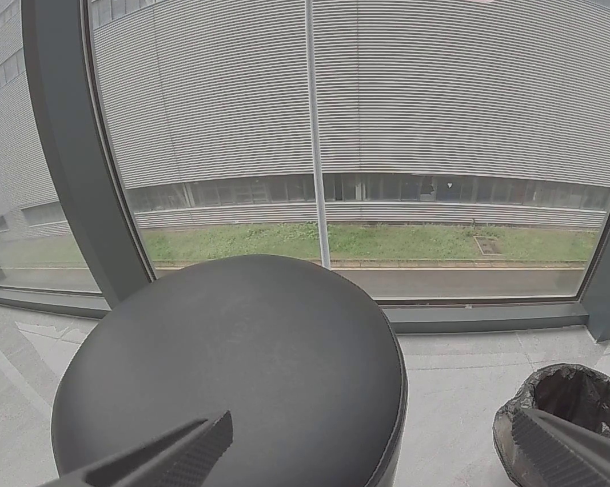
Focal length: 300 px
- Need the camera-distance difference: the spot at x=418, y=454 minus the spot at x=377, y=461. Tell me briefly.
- The front-to-back separation from the spot at x=377, y=461 back to the spot at x=418, y=454 is 312 mm.
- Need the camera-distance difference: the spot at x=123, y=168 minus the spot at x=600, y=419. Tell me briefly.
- The front-to-back separation from the spot at x=600, y=419 back to the spot at x=123, y=168 is 505 mm.
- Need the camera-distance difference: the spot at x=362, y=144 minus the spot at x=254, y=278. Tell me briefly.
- The front-to-back separation from the spot at x=254, y=278 back to the spot at x=362, y=144 is 339 mm.
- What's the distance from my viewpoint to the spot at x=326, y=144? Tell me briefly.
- The spot at x=326, y=144 has a depth from the camera of 637 mm.
